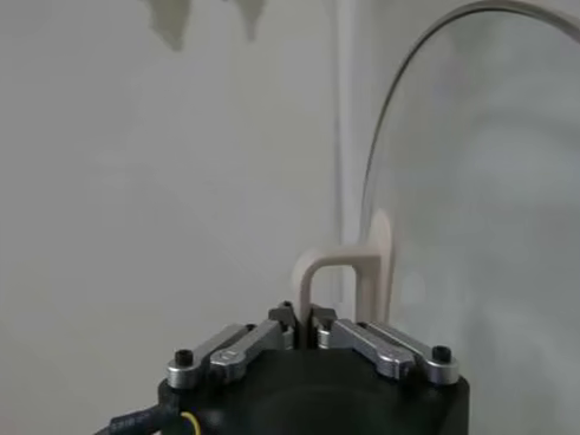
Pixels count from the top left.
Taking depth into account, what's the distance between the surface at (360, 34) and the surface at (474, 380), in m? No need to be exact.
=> roughly 0.37 m
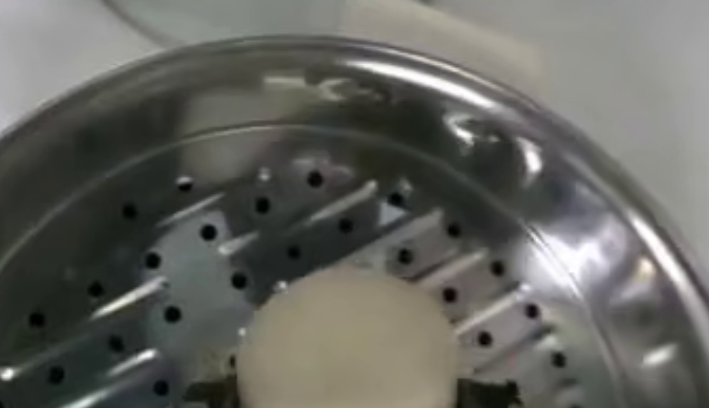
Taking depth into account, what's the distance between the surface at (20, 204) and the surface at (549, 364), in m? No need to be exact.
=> roughly 0.21 m
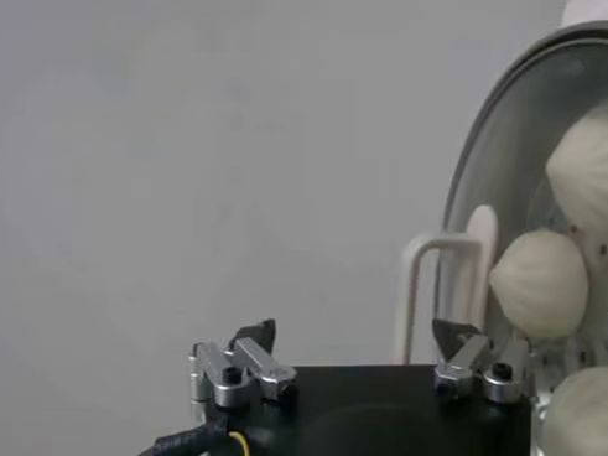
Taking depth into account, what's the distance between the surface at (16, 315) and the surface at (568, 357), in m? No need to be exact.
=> roughly 0.67 m
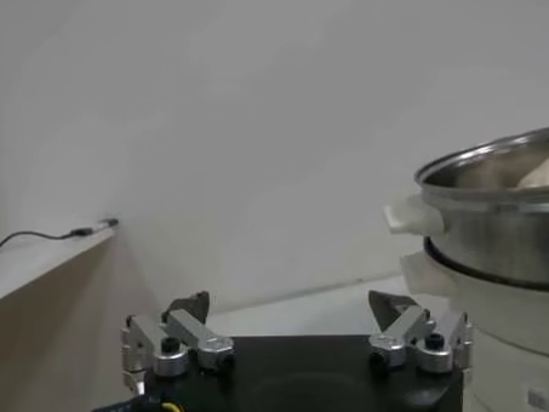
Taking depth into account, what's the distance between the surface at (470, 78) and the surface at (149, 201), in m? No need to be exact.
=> roughly 0.58 m
